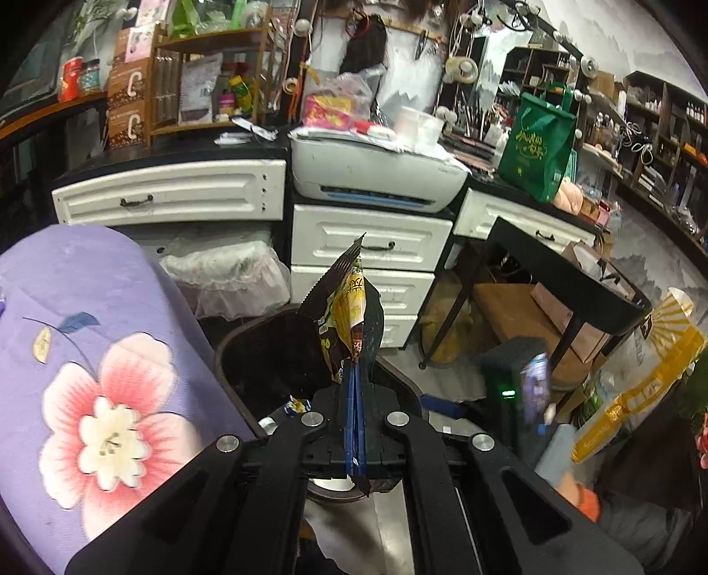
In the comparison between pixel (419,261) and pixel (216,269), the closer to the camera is pixel (216,269).
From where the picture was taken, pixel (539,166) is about 0.59 meters away.
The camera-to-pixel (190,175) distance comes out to 0.49 meters.
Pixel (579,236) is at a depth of 0.81 meters.
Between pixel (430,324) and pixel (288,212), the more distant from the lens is pixel (430,324).
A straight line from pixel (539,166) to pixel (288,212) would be 0.72 meters long.
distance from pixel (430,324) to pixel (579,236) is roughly 0.75 meters
